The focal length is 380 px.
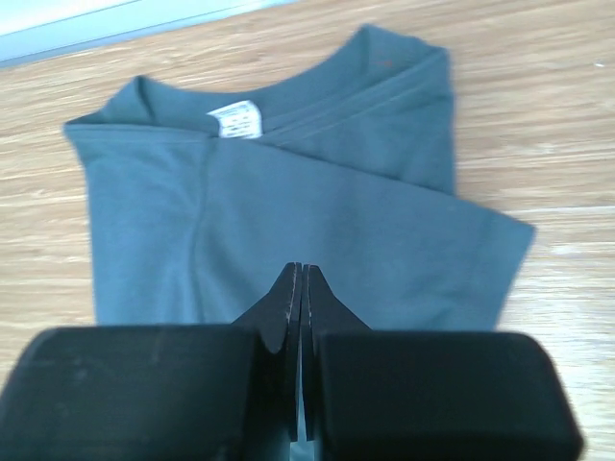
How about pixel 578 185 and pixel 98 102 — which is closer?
pixel 578 185

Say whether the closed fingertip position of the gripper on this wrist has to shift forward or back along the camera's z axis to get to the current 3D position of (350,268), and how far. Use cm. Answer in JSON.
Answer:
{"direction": "forward", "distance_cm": 6.4}

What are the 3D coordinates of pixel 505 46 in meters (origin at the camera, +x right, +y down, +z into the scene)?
(0.101, -0.094, 0.191)

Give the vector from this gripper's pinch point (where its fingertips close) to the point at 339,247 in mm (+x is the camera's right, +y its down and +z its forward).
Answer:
(20, -8, 65)

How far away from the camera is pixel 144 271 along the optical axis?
253 millimetres

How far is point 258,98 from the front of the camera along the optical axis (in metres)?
0.23

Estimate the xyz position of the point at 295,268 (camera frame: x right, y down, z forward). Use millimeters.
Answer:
(-5, 14, 141)

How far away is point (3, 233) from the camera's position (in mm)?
294

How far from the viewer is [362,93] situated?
0.21m

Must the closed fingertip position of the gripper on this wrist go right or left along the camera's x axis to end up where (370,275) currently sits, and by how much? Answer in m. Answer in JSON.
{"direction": "right", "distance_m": 0.037}

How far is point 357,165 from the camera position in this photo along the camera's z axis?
0.691 ft

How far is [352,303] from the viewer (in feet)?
0.70

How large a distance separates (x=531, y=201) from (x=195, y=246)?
195 mm

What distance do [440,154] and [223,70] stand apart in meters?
0.14

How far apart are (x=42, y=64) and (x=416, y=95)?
27.7 cm

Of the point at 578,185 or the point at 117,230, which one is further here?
the point at 117,230

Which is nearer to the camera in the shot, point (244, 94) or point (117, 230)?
point (244, 94)

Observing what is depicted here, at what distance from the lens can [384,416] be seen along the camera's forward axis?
30 mm

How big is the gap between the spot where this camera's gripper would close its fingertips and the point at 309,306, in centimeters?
5.0

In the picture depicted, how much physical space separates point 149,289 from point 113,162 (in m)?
0.09

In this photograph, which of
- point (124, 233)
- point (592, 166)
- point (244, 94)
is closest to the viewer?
point (592, 166)

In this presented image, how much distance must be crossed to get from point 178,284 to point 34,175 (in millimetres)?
151

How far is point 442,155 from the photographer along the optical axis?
0.648 feet

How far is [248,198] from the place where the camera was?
230 millimetres

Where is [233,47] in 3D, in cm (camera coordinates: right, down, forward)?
(-4.7, -11.5, 23.6)

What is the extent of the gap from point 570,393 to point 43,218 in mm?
355

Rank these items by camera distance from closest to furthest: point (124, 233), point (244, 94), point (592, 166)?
point (592, 166), point (244, 94), point (124, 233)
